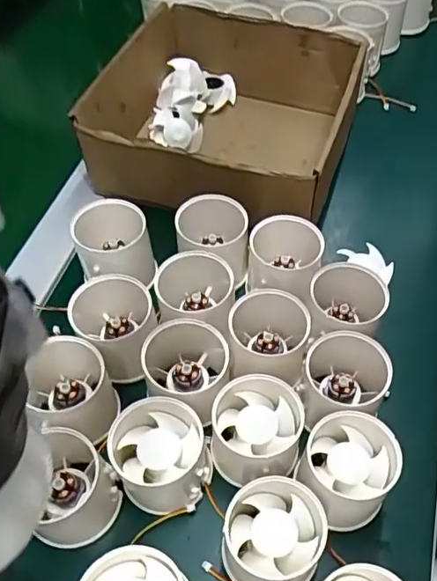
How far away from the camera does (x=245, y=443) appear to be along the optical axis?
287 mm

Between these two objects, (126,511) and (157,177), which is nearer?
(126,511)

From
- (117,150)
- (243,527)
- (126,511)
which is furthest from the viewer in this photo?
(117,150)

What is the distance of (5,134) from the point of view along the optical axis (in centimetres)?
135.8

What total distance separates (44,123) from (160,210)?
99.3 centimetres

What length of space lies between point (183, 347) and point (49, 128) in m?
1.140

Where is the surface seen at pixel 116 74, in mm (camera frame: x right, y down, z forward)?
(-82, -175, 476)

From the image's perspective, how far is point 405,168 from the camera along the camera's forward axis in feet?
1.778

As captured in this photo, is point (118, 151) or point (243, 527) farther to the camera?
point (118, 151)

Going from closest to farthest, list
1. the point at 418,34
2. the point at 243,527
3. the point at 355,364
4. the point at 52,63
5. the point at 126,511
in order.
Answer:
the point at 243,527 < the point at 126,511 < the point at 355,364 < the point at 418,34 < the point at 52,63

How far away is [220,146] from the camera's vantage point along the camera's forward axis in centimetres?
51.5

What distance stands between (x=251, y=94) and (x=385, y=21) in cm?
15.1

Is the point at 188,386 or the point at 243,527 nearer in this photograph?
the point at 243,527

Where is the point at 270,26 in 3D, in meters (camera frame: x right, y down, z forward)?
(0.051, -0.238, 0.526)

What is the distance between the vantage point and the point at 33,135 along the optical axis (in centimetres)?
135.9

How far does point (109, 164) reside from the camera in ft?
1.450

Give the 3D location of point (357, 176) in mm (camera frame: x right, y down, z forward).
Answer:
(140, -111, 538)

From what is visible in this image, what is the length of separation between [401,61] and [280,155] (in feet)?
0.675

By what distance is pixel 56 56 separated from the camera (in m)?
1.237

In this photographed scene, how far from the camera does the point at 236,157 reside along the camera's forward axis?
20.34 inches

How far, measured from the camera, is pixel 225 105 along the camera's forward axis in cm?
55.0

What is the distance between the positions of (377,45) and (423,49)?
0.305 feet

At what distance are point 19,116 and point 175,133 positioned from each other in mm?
974
